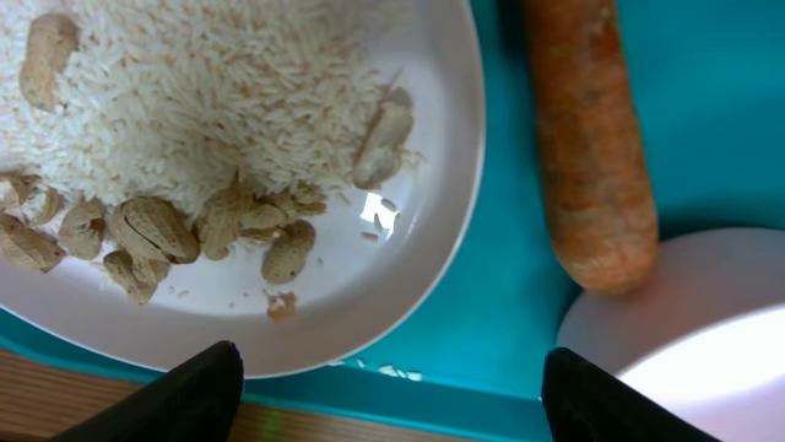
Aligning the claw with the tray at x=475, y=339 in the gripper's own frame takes 1.4 in right and 1.8 in down.
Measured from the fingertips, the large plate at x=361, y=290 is 2.1 in away.
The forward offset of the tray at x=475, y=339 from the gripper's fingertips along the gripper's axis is 2.2 in.
